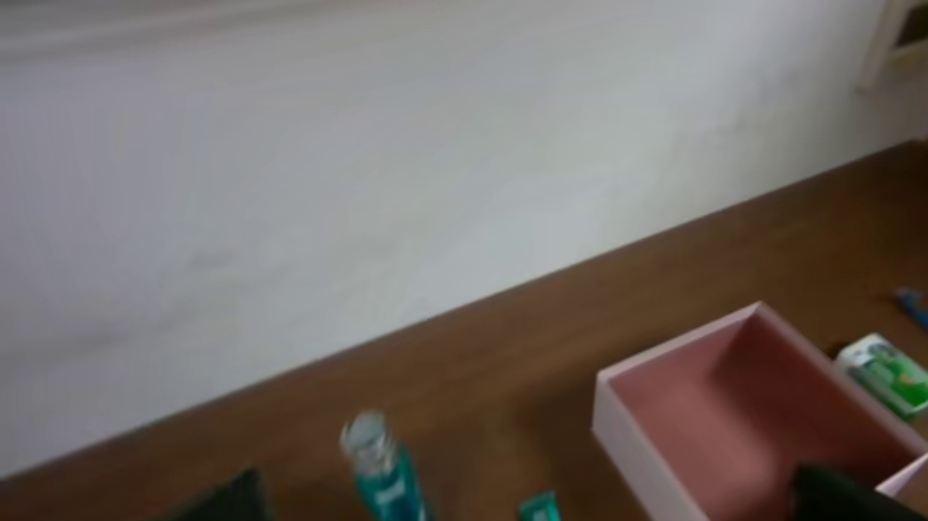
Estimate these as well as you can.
In a Ken Burns effect going from the toothpaste tube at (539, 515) to the bottle at (388, 485), does the view drift right or left? left
If I put my fingers on the left side of the toothpaste tube, from the camera's view, are they between the toothpaste tube and the bottle at (388, 485)? yes
